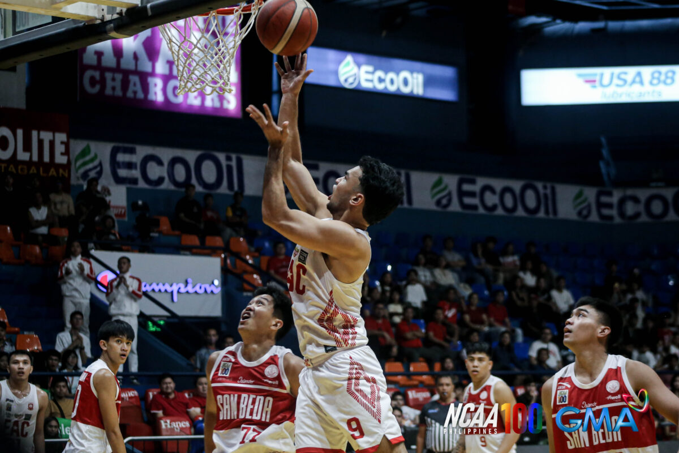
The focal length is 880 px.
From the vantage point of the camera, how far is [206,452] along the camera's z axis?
5473 millimetres

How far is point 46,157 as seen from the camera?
1298 centimetres

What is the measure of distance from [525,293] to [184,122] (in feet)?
21.7

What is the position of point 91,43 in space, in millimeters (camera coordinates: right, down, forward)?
(-1500, -1109, 5316)

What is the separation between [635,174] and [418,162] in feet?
16.9

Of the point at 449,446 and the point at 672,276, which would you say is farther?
the point at 672,276

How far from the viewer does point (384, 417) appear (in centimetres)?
425

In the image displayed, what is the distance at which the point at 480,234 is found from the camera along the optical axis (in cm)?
1816

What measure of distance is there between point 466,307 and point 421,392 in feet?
8.96

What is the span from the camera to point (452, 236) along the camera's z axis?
1775 centimetres

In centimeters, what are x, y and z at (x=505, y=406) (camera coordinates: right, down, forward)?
(131, 143, 696)

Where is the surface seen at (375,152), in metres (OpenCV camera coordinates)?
(0.70, -1.45, 17.12)

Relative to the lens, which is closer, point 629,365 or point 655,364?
point 629,365

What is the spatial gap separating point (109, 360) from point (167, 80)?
10131 mm

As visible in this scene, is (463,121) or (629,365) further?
(463,121)

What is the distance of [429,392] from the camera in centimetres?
1180

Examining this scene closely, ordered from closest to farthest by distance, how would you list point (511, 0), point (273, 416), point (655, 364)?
point (273, 416), point (655, 364), point (511, 0)

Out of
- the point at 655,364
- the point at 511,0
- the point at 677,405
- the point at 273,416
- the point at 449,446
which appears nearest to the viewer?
the point at 677,405

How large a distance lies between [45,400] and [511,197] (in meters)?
12.6

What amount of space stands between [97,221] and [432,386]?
5.21m

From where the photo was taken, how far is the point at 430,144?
1798cm

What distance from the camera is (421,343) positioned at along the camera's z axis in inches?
510

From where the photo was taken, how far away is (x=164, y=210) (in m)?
14.6
